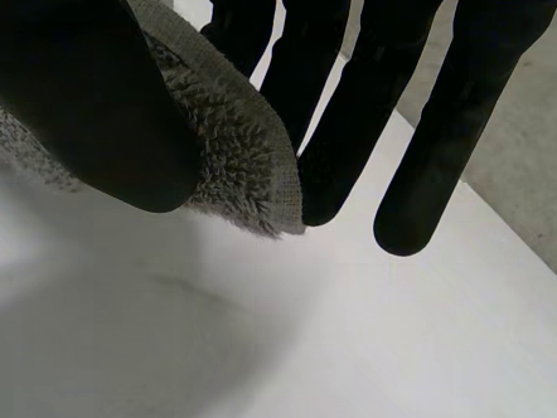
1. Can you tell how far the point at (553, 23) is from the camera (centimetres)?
56.5 cm
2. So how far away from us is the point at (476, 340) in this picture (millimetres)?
354 mm
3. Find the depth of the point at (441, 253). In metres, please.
0.420 m
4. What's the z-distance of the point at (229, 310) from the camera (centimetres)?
22.0 cm
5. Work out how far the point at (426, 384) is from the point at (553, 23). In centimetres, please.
46.8 cm
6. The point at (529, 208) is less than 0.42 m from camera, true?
nope
